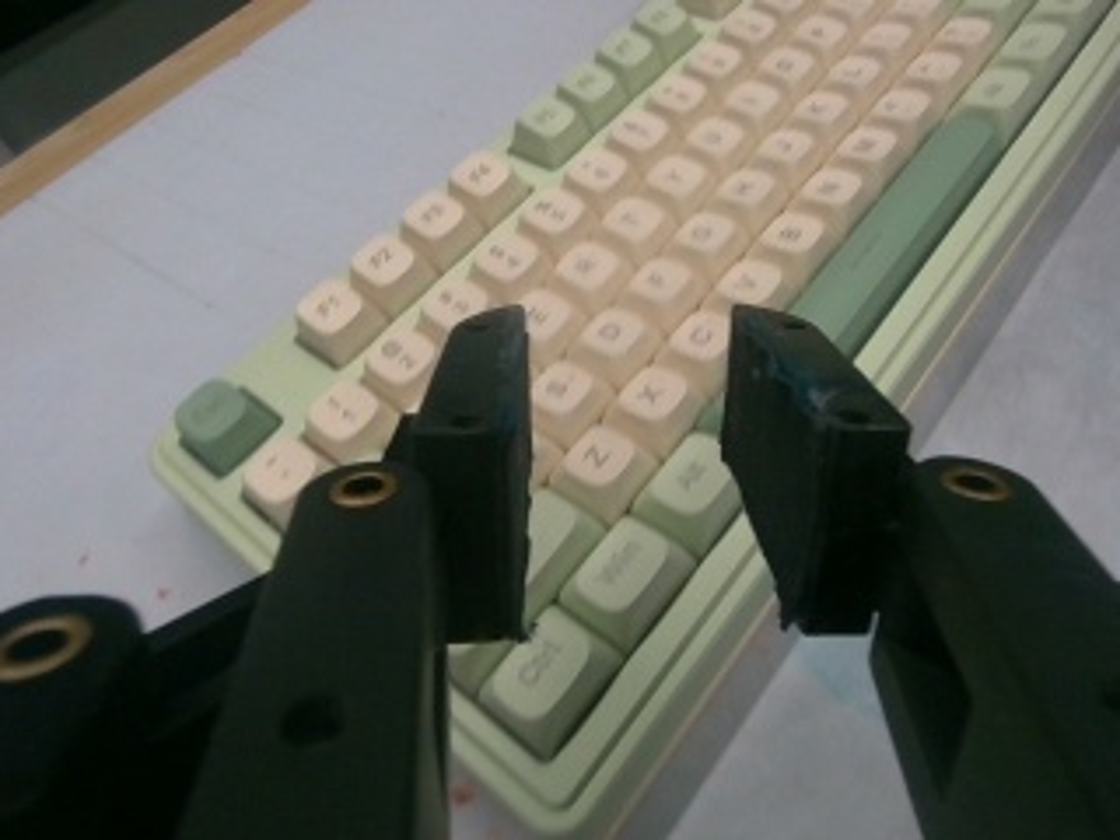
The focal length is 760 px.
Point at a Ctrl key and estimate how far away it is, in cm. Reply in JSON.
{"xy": [554, 673], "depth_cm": 13.3}
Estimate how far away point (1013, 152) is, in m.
0.196
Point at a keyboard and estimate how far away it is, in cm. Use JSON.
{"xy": [796, 155], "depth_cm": 19.9}
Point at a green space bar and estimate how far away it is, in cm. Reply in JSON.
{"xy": [859, 285], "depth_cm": 17.2}
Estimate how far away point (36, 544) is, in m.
0.214
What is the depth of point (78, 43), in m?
1.323
